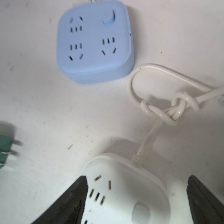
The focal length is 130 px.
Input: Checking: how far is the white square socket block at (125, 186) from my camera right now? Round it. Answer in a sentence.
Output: The depth of the white square socket block at (125, 186) is 0.12 m.
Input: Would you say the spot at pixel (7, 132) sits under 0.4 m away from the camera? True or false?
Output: true
